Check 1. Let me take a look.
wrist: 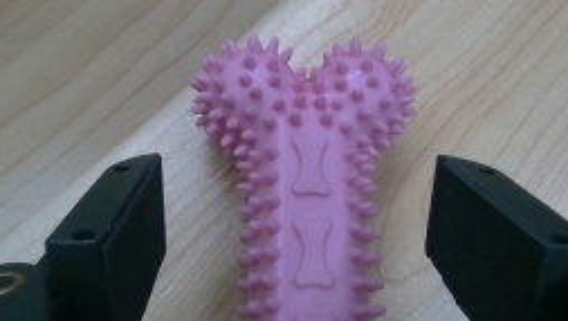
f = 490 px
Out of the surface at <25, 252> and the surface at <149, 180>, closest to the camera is the surface at <149, 180>.
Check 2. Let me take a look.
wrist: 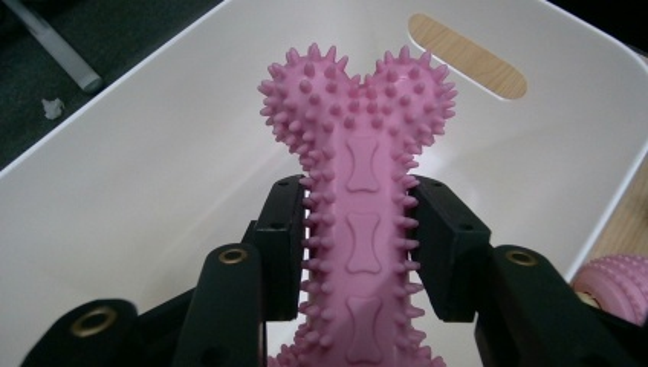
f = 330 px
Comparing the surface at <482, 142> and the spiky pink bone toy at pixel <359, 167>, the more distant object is the surface at <482, 142>.
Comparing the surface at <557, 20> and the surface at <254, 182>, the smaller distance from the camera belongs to the surface at <557, 20>.
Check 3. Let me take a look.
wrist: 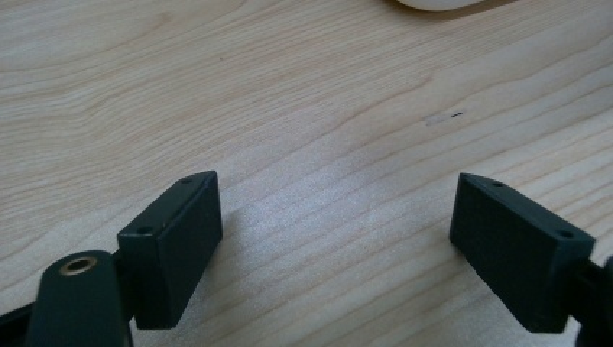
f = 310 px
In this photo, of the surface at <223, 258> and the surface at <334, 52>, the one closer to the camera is the surface at <223, 258>.
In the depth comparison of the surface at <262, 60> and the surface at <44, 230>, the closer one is the surface at <44, 230>.
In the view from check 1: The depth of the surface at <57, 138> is 142 mm.
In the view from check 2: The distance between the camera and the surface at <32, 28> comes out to 1166 mm.
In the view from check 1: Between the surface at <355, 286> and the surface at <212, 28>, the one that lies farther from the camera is the surface at <212, 28>.
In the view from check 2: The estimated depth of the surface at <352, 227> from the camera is 86 mm.
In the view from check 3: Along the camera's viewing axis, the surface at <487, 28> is 153 mm out.
